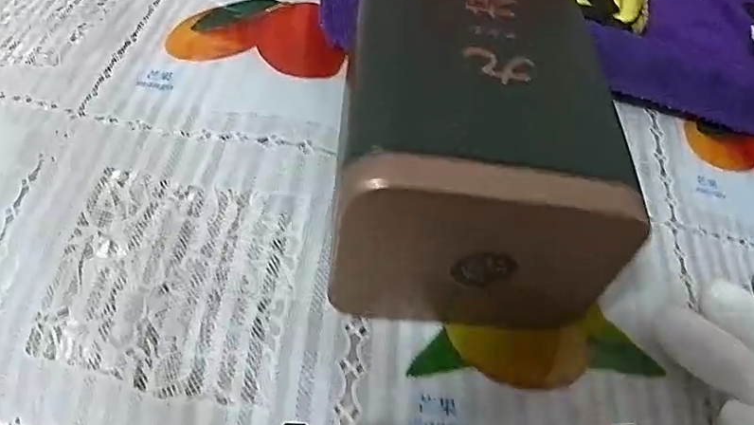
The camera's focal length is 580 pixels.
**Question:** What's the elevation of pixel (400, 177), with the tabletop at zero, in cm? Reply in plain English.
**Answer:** It's 5.9 cm up.

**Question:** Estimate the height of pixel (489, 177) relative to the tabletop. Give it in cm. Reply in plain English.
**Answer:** Its height is 6.0 cm.

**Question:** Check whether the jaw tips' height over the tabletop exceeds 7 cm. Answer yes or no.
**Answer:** no

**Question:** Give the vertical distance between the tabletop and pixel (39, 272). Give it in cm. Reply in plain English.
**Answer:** It's 0.0 cm up.

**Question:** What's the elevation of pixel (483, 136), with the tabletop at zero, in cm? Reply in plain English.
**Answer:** It's 6.1 cm up.

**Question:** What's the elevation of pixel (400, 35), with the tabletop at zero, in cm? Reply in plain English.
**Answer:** It's 6.0 cm up.

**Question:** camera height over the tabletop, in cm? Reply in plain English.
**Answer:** It's 15.7 cm up.

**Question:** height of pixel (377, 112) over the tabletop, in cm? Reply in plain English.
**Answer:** It's 5.9 cm up.

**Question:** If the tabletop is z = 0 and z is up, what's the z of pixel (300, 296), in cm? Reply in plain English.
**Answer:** It's 0.0 cm up.

